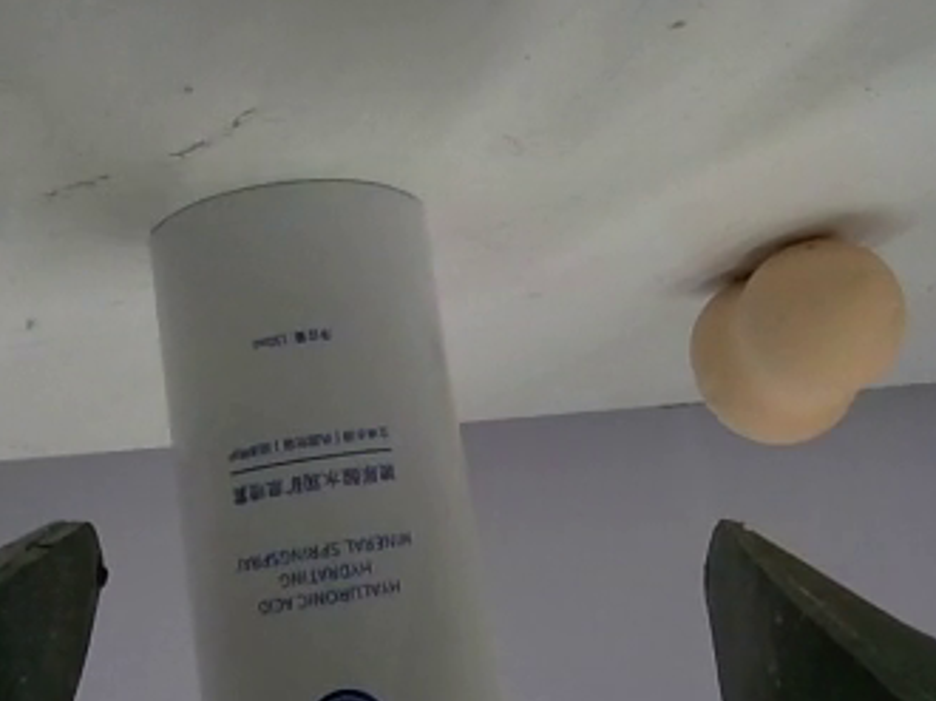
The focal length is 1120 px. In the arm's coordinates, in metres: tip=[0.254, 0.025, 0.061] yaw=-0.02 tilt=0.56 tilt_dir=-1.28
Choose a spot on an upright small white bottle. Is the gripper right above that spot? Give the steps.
Upright small white bottle: pixel (347, 696)
Where the gripper would land: (399, 523)
Offset right in the picture: about -0.011 m
Offset up in the picture: about 0.000 m
Picture right, in the arm's axes = (cos(yaw), sin(yaw)) = (cos(-0.02), sin(-0.02)) = (1.000, -0.020)
Picture up, in the arm's axes = (-sin(yaw), cos(yaw)) = (0.020, 1.000)
Move = offset right * picture right + offset up * picture up = -0.011 * (1.000, -0.020) + 0.000 * (0.020, 1.000) = (-0.011, 0.000) m
Goal = tip + move = (0.254, 0.025) + (-0.011, 0.000) = (0.243, 0.025) m
Distance to move = sqrt((-0.011)^2 + 0.000^2) = 0.011 m
Lined up (within 0.02 m)? 0.011 < 0.02, so yes
